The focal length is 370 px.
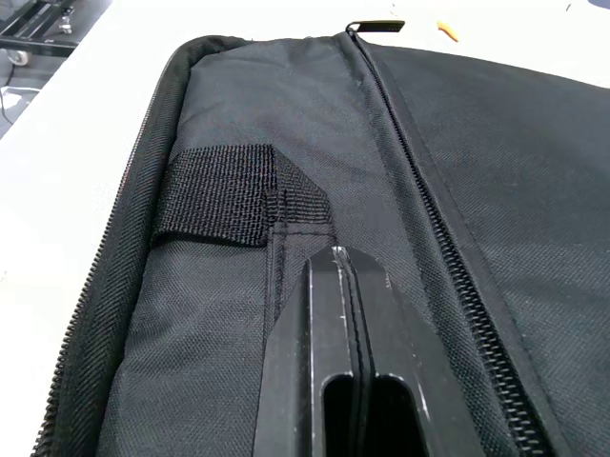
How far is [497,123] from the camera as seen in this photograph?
0.139 meters

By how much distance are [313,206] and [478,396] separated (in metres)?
0.064

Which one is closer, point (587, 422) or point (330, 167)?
point (587, 422)

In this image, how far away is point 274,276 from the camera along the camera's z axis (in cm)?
9.6

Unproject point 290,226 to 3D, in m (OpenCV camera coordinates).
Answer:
(-0.004, 0.000, 0.107)

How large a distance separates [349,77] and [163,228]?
0.106 meters

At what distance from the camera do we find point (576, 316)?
0.289 ft

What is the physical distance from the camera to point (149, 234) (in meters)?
0.105

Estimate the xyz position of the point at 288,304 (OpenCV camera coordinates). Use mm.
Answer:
(-3, 15, 69)

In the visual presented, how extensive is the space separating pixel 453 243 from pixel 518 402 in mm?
37

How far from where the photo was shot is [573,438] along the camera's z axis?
0.068m

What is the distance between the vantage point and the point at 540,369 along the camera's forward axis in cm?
7.6

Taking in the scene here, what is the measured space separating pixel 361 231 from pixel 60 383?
0.079 meters

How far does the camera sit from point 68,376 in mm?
76

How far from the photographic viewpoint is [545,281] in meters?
0.093

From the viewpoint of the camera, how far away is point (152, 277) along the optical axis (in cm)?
9.9

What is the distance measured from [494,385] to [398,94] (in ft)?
0.356

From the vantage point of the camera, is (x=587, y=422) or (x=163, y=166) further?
(x=163, y=166)

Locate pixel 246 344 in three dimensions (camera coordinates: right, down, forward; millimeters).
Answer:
(-13, 28, 86)

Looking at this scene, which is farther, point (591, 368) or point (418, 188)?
point (418, 188)

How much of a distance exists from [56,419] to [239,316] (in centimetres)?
4.1
